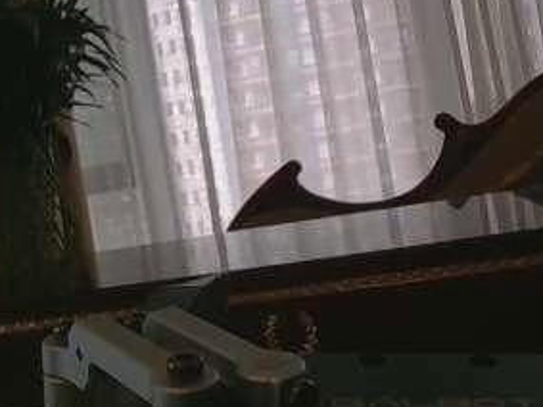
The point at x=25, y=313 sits 104.1cm from the camera.
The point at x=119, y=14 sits 332.3cm from the camera.
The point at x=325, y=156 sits 313.0cm from the camera.
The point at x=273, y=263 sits 93.8cm from the camera.
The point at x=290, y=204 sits 258.7cm from the camera.
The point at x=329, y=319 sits 91.3cm from the camera.
